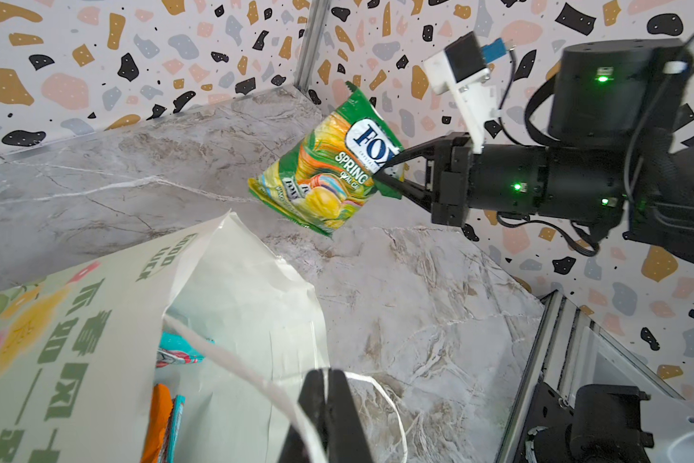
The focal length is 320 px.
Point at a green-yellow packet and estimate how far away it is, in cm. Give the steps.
Pixel: (318, 184)
Edge pixels: (292, 220), (388, 127)
Size in the image = √((388 − 292)² + (220 − 127)²) = 134 px
Actual size ≈ 13.5 cm
Depth = focal length × actual size ÷ size in the image = 320 × 13.5 ÷ 134 = 32.2 cm
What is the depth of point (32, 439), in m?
0.117
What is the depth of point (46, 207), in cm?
41.8
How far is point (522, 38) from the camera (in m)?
0.534
